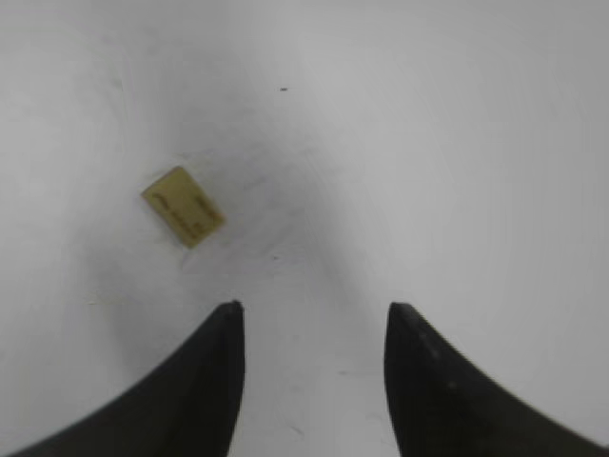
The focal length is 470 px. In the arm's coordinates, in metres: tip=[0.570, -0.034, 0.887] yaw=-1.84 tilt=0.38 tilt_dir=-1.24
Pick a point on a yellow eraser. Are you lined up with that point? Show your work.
Yellow eraser: at (176, 197)
Where the gripper would land: (237, 247)
Error right in the image ≈ -0.028 m
Error up in the image ≈ 0.026 m
Image right, in the arm's axes = (cos(yaw), sin(yaw)) = (cos(-1.84), sin(-1.84)) = (-0.266, -0.964)
Image up, in the arm's axes = (-sin(yaw), cos(yaw)) = (0.964, -0.266)
Move = error right · image right + error up · image up = -0.028 · (-0.266, -0.964) + 0.026 · (0.964, -0.266) = (0.033, 0.020) m
Target = tip + move = (0.570, -0.034) + (0.033, 0.020) = (0.603, -0.014) m
Length of the move = √(0.033² + 0.020²) = 0.039 m
Lined up (within 0.02 m)? 0.039 ≥ 0.02, so no
